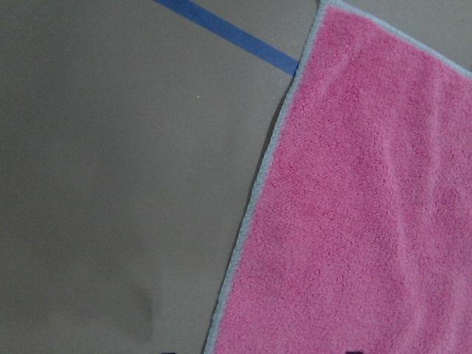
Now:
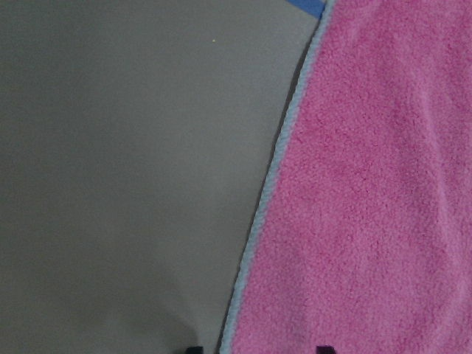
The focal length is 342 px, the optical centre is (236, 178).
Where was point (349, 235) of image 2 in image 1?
[316, 270]
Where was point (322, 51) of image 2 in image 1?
[295, 106]
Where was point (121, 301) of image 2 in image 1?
[111, 332]
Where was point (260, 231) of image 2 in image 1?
[237, 268]
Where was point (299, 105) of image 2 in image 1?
[273, 154]
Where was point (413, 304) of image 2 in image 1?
[374, 332]
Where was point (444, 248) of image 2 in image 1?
[402, 280]
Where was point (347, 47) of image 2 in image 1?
[317, 102]
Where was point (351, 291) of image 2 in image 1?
[318, 320]
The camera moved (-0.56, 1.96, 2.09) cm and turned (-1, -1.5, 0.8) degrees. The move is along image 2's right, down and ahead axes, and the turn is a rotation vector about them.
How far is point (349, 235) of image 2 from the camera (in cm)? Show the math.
Same point in image 1: (316, 270)
Lens distortion: small
Without the rotation = (316, 270) rotated by (1, 1.5, -0.8) degrees = (326, 263)
Shift in y = 263 − 235 = 28 px
Pixels from centre = 263 − 178 = 85 px
Depth = (focal length × move down − pixels from centre × move ahead) ÷ shift = (342 × 1.96 − 85 × 2.09) ÷ 28 = (670.32 − 177.65) ÷ 28 = 492.67 ÷ 28 = 17.6 cm
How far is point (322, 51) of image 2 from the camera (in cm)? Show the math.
Same point in image 1: (295, 106)
Lens distortion: small
Without the rotation = (295, 106) rotated by (1, 1.5, -0.8) degrees = (303, 98)
Shift in y = 98 − 51 = 47 px
Pixels from centre = 98 − 178 = -80 px
Depth = (focal length × move down − pixels from centre × move ahead) ÷ shift = (342 × 1.96 − (-80) × 2.09) ÷ 47 = (670.32 − (-167.2)) ÷ 47 = 837.52 ÷ 47 = 17.8 cm
